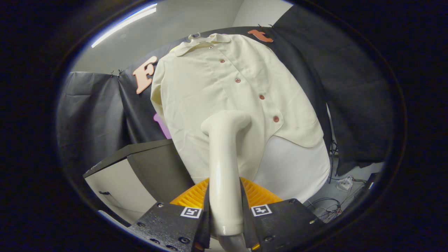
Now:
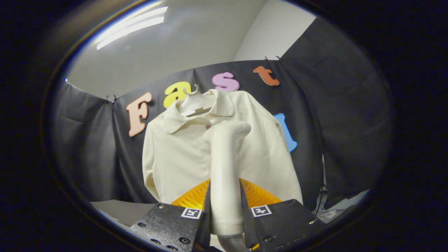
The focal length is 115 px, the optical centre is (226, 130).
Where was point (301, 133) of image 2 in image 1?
[302, 80]
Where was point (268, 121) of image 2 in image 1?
[261, 47]
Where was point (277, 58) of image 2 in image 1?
[270, 25]
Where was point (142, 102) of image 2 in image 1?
[148, 64]
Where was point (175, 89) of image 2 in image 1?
hidden
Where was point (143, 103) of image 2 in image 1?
[149, 64]
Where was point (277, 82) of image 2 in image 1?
[271, 40]
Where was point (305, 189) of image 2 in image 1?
hidden
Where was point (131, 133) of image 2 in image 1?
[138, 91]
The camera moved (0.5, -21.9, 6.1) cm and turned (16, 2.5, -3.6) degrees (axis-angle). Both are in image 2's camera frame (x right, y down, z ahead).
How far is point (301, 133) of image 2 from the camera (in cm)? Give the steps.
Same point in image 1: (302, 80)
Lens distortion: too large to triangulate
Depth ≈ 67.5 cm
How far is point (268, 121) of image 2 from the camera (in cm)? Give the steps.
Same point in image 1: (261, 47)
Lens distortion: too large to triangulate
Depth ≈ 33.5 cm
